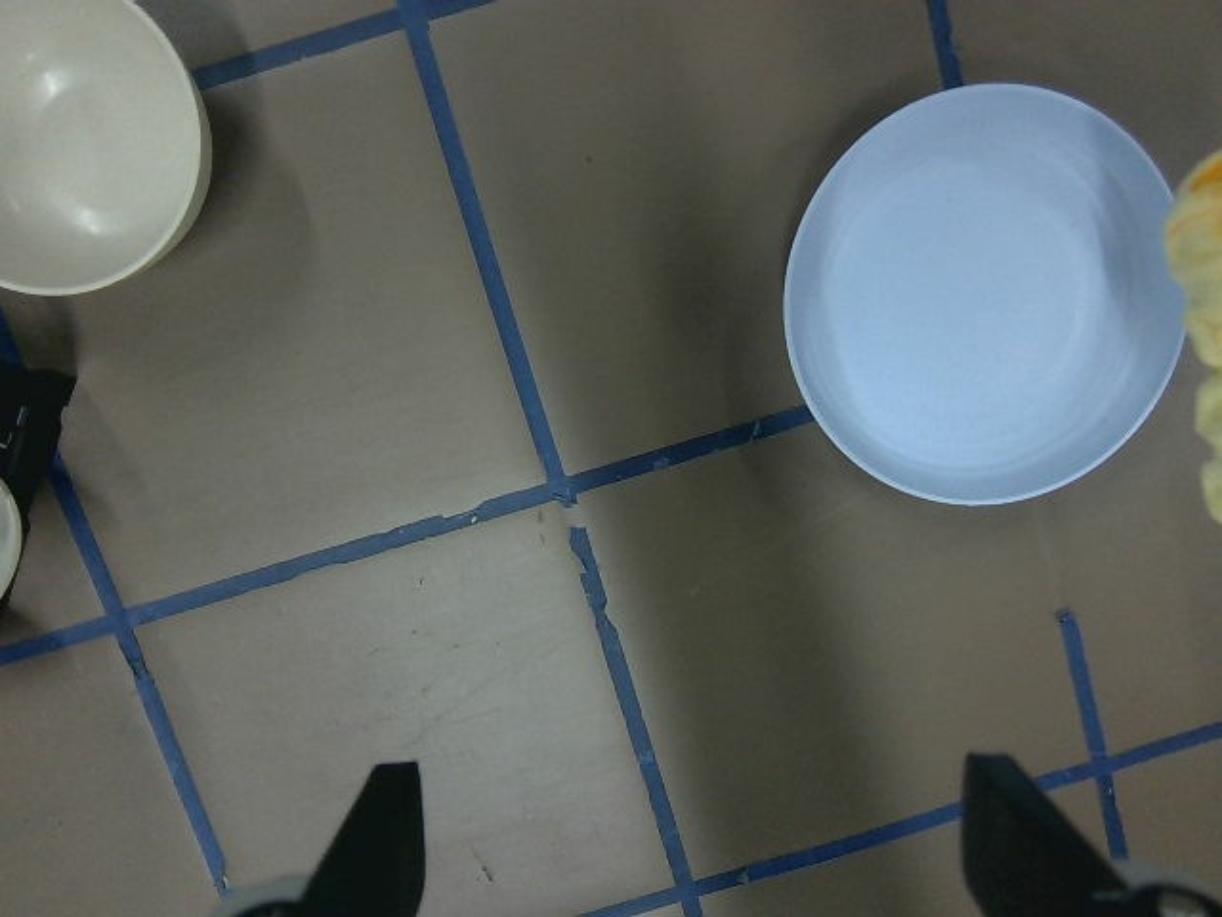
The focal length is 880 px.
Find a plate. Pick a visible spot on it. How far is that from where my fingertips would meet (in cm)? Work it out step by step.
Where the fingertips would meet: at (684, 779), depth: about 16.0 cm
Plate: at (986, 304), depth: about 44.9 cm
Ahead = object depth - fingertip depth = 44.9 - 16.0 = 28.9 cm
Right of the fingertips: about 17.5 cm
Down from the fingertips: about -13.6 cm
Distance = sqrt(ahead^2 + right^2 + down^2) = sqrt(28.9^2 + 17.5^2 + (-13.6)^2) = 36.4 cm
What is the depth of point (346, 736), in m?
0.475
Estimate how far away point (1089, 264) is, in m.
0.446
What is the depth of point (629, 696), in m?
0.478
